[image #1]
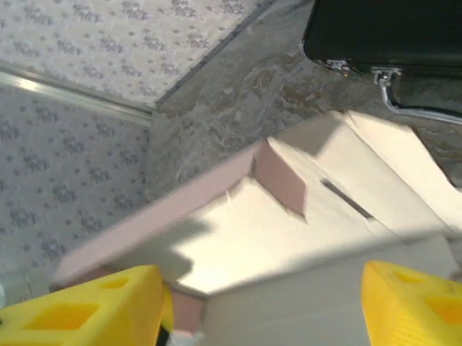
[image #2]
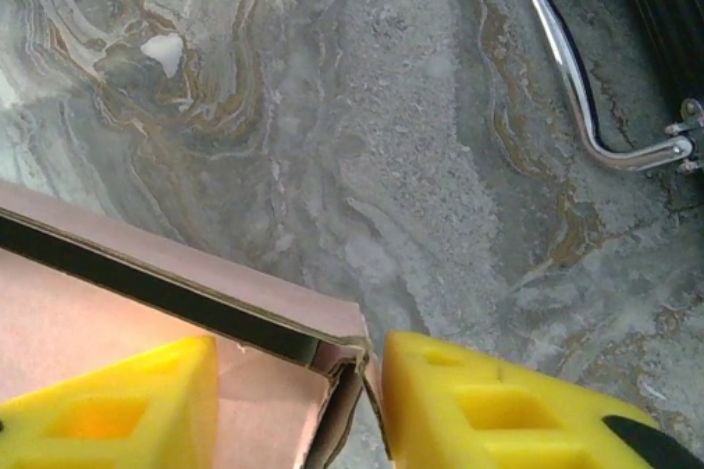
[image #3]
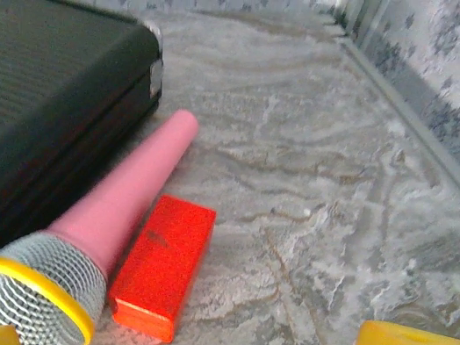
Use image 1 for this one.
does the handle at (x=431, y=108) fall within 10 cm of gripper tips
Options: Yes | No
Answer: No
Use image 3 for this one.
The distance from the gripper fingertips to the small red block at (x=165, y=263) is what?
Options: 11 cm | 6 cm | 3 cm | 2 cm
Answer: 6 cm
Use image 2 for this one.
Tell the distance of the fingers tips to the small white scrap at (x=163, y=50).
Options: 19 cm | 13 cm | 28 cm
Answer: 19 cm
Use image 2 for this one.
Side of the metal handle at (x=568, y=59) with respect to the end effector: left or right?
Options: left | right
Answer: right
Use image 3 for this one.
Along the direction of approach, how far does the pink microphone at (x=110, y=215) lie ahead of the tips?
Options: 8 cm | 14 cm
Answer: 8 cm
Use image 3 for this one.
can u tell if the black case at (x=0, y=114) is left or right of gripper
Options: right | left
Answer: left
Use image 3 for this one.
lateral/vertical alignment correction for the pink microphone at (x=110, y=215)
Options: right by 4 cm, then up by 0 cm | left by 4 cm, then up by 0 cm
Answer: left by 4 cm, then up by 0 cm
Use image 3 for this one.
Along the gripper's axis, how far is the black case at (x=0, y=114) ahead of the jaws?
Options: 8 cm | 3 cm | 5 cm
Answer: 8 cm
